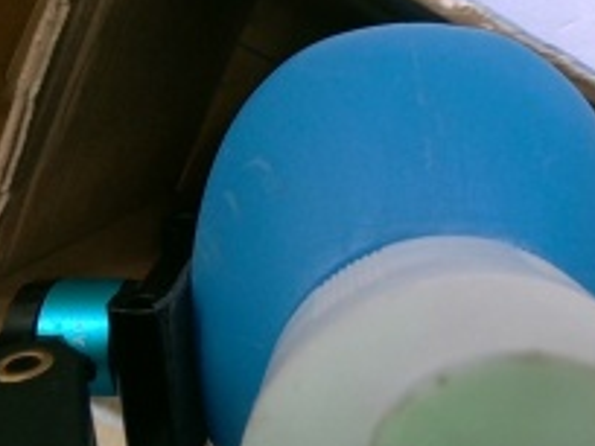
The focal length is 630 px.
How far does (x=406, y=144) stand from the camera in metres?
0.081

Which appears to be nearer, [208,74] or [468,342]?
[468,342]

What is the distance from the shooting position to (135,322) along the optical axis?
81 mm

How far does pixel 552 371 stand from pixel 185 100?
19.4cm

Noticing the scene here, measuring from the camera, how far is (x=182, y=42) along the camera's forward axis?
193 millimetres

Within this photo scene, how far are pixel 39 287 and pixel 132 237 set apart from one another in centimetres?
11.5

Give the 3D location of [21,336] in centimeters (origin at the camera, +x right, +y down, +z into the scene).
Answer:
(-3.6, 1.5, 8.6)

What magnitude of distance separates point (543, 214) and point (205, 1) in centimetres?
14.8

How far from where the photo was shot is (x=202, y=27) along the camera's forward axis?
0.209 m

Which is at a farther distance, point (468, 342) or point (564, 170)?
point (564, 170)

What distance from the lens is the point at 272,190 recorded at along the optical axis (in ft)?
0.279

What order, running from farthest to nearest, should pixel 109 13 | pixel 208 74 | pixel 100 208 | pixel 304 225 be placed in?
pixel 208 74
pixel 100 208
pixel 109 13
pixel 304 225

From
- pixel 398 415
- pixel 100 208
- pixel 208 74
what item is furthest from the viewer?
pixel 208 74

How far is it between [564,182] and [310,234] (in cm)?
3.5

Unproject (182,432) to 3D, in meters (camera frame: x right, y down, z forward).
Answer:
(-0.016, 0.029, 0.087)

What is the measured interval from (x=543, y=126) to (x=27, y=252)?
0.362ft

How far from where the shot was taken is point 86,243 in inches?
7.00

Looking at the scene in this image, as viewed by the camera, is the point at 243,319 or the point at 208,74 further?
the point at 208,74

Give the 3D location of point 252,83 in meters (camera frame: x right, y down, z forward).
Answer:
(-0.019, -0.060, 0.275)

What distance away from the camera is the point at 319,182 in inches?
3.24

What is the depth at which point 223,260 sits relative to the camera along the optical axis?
8.8 centimetres

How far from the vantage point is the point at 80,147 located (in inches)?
5.72

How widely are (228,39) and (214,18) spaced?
39 mm
